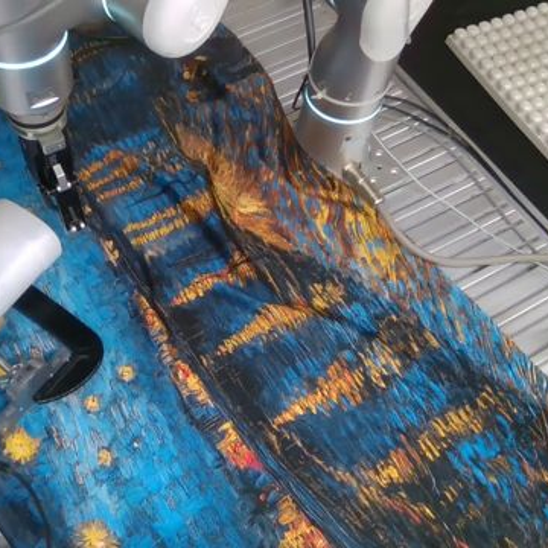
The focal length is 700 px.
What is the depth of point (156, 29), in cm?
65.1
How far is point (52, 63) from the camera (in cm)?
72.6
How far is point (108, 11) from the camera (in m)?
0.691
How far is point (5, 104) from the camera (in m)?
0.762
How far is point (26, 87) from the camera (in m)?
0.735
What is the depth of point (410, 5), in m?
0.925
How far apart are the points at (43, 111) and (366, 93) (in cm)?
52.6
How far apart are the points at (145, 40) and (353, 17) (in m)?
0.398
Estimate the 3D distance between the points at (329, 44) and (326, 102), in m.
0.096
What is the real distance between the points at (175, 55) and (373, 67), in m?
0.440
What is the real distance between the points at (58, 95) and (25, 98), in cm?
3.9
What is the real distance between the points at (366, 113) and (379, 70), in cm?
8.9
